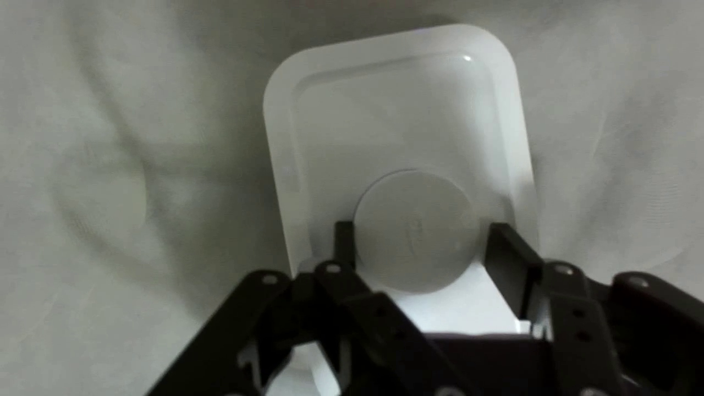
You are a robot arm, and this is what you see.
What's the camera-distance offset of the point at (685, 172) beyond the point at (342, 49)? around 4 cm
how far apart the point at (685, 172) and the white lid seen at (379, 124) around 16 cm
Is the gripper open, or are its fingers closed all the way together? Open, with its fingers apart
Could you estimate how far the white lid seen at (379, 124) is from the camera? around 18 cm
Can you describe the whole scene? The view looks down on a plain, pale grey surface with soft shadows across it. A white, rounded rectangular piece with a raised rim lies there, and a round white disc-like object is on it. Black jointed gripper fingers reach in from the bottom edge, one on each side of the disc.
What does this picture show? A black gripper is positioned around a round white object that sits on a white rectangular tray or lid with rounded corners.
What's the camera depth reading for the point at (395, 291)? around 18 cm
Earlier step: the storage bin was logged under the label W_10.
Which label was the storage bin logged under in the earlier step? W_10
